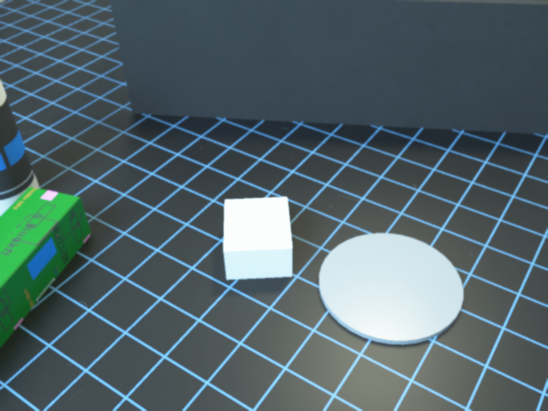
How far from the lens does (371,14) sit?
482mm

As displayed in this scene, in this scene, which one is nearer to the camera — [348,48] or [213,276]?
[213,276]

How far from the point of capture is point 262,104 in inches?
21.65

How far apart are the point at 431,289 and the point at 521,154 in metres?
0.193

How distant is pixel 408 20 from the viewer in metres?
0.482

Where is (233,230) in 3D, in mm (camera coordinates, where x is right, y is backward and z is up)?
(-28, -404, -17)

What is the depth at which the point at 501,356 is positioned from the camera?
35.5cm

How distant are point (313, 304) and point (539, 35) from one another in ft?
0.961

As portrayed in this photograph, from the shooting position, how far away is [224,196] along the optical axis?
18.71 inches

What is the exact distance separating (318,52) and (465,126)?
154mm

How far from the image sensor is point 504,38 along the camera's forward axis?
1.580ft

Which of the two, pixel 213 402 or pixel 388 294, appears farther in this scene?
pixel 388 294

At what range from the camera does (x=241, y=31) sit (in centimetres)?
50.5

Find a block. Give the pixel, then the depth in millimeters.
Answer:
(257, 238), 397 millimeters

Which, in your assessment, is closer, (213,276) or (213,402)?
(213,402)

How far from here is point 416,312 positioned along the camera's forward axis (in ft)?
1.236

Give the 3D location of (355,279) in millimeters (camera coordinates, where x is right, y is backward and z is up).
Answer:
(56, -399, -51)

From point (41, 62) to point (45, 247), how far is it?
347mm
